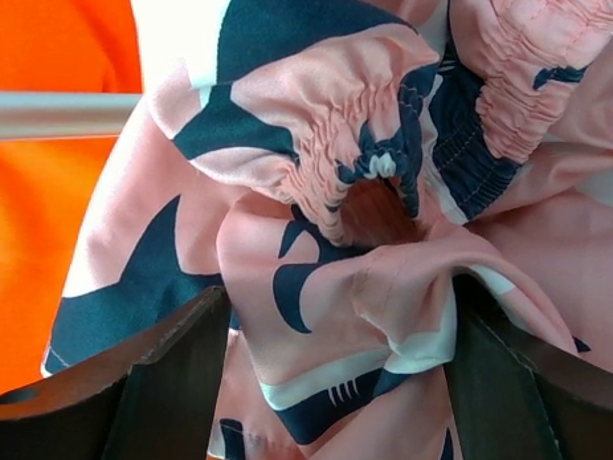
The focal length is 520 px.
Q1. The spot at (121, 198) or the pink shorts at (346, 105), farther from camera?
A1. the spot at (121, 198)

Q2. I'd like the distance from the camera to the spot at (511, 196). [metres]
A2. 0.146 m

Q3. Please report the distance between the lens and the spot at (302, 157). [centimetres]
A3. 11.5 cm

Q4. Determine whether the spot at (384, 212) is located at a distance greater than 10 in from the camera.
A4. nope

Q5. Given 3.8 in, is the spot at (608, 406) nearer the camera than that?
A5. yep

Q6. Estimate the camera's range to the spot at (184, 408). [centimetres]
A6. 10.9 cm

